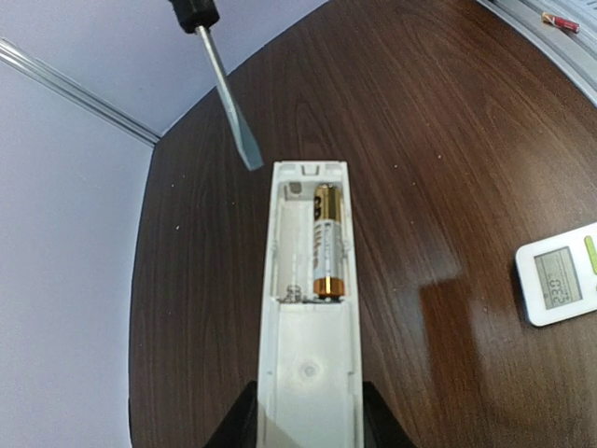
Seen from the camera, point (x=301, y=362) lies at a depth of 3.2 inches.
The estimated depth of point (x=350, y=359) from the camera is 3.2 inches.
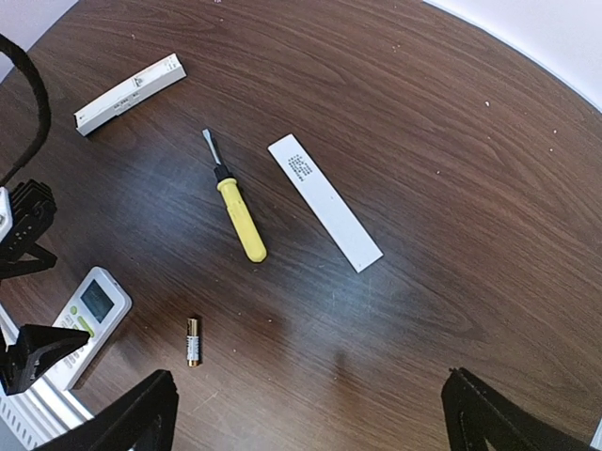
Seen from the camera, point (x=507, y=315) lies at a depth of 10.5 inches.
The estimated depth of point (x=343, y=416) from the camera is 9.6 inches.
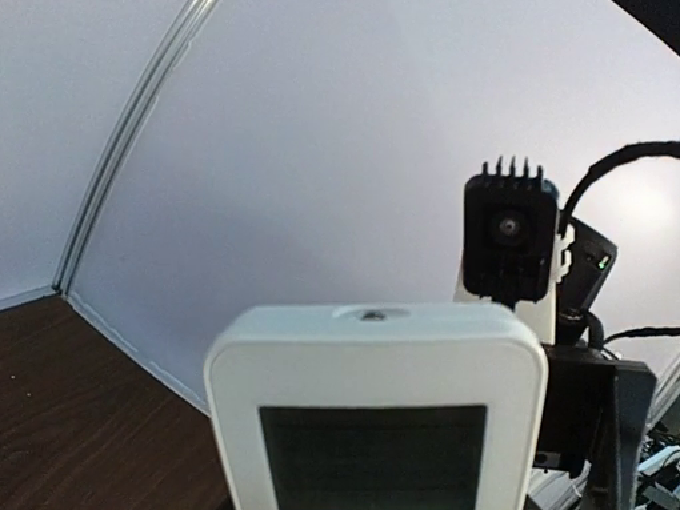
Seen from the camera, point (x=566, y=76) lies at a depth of 23.4 inches.
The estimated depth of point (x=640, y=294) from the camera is 23.6 inches.
